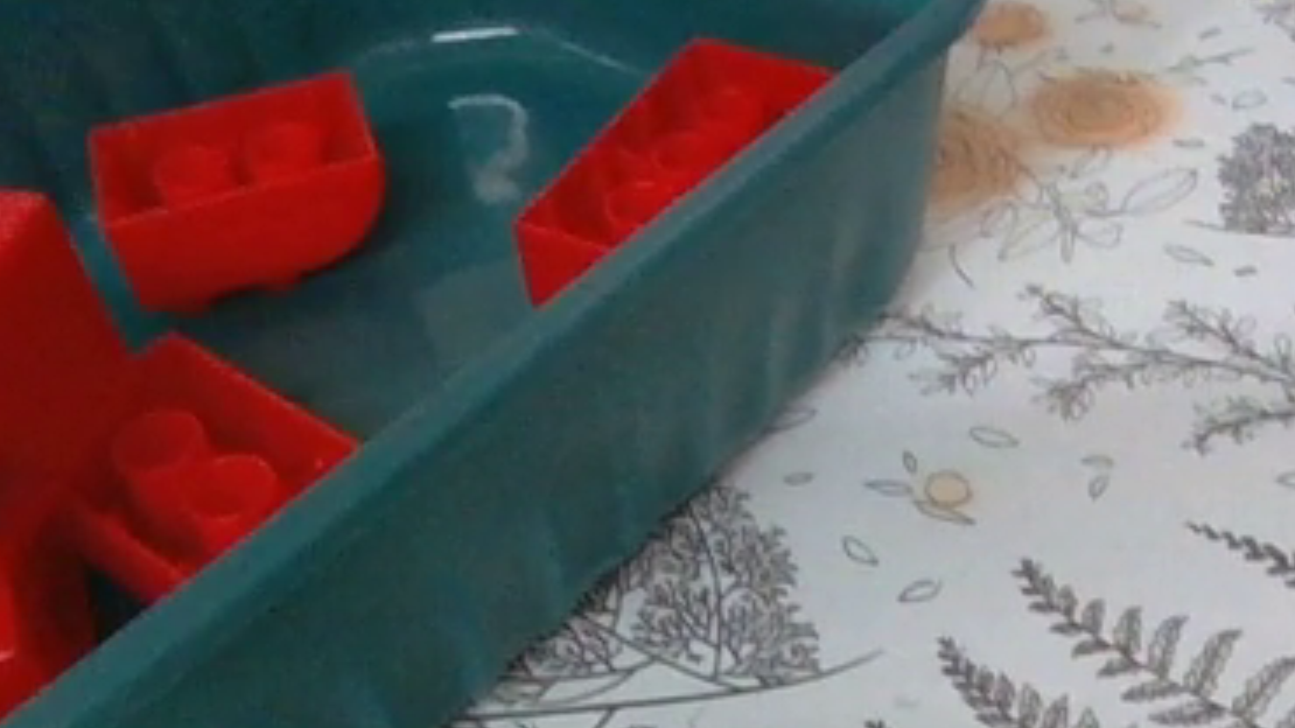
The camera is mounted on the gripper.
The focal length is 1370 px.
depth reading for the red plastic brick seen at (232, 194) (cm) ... 23.8
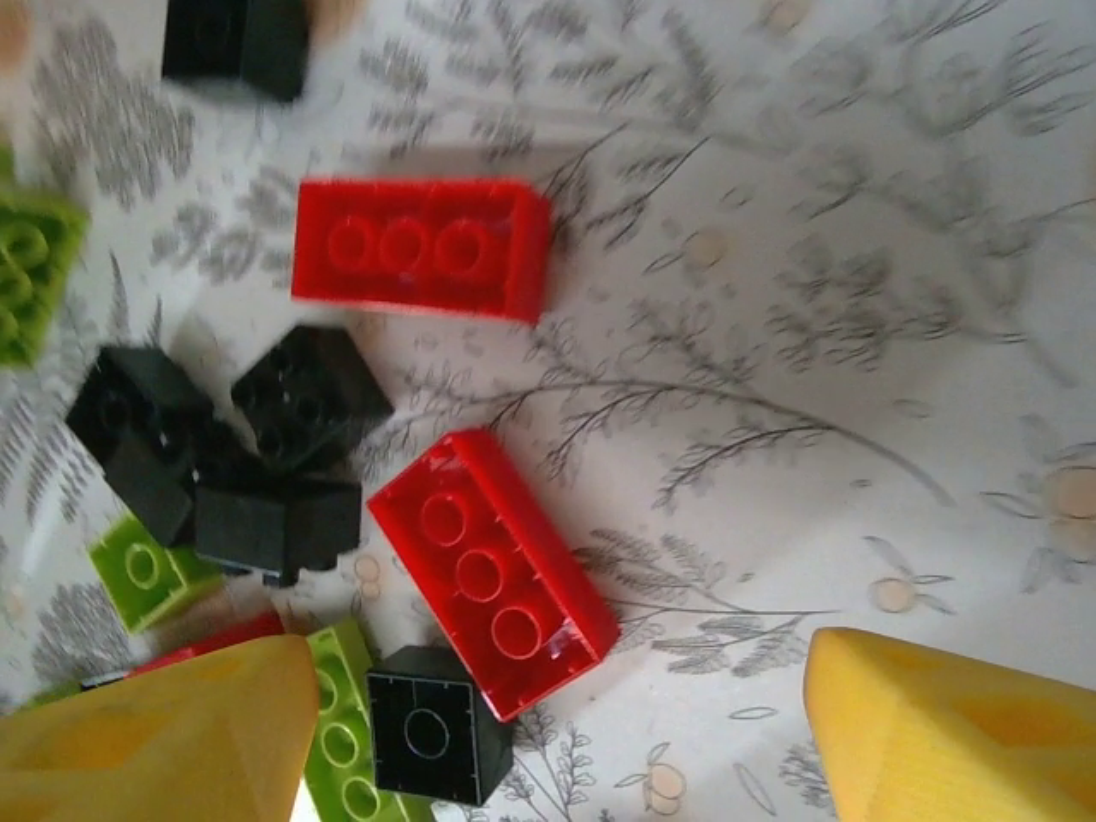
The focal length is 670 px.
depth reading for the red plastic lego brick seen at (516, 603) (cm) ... 15.6
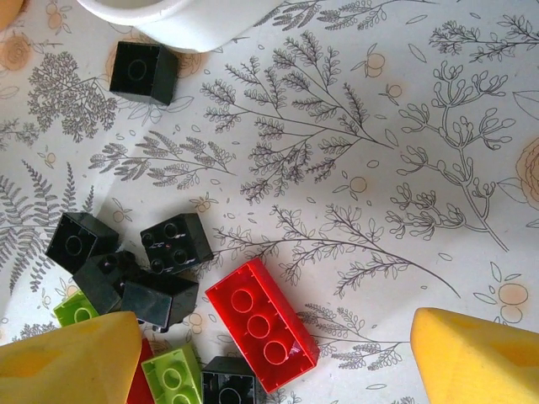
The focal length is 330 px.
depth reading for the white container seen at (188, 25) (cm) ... 16.3
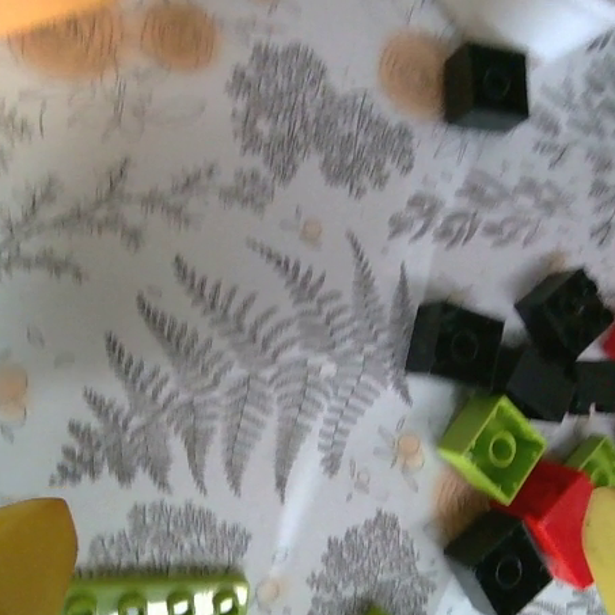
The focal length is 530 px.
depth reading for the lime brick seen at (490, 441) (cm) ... 21.5
